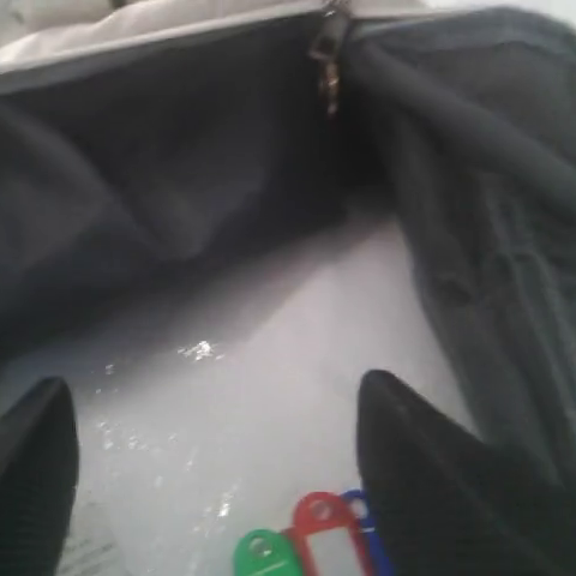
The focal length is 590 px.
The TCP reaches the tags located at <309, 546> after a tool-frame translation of 1.4 inches to the right, 3.6 inches down and 2.4 inches forward.
